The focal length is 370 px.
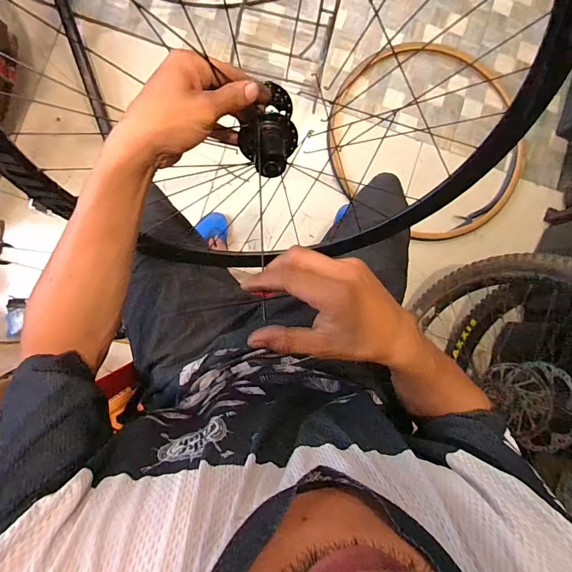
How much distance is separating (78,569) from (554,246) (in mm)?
1391

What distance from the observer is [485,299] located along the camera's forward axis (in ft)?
3.413

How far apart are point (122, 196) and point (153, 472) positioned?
227mm

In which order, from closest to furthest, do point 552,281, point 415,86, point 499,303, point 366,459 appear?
point 366,459
point 552,281
point 499,303
point 415,86

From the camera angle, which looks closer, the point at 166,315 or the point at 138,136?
the point at 138,136

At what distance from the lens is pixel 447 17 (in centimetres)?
119.8

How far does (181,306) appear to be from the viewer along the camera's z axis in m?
0.585

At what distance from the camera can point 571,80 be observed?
49.62 inches

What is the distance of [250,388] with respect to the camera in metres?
0.423

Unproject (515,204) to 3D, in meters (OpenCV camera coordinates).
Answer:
(0.767, -0.274, 1.228)

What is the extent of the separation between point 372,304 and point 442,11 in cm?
136.1

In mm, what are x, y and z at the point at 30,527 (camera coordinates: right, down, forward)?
(-143, 135, 205)

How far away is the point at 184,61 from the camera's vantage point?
30.9 centimetres

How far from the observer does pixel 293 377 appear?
46.6cm

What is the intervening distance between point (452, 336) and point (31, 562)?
1.144m

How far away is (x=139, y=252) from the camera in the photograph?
0.580 meters

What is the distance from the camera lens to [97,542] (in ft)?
0.684

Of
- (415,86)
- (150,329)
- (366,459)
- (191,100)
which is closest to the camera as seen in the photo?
(366,459)

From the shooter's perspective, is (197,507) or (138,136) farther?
(138,136)

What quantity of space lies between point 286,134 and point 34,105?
1095mm

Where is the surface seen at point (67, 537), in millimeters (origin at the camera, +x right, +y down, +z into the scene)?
(-124, 142, 208)

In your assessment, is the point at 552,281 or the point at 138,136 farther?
the point at 552,281

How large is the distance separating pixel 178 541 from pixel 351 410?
0.213 meters
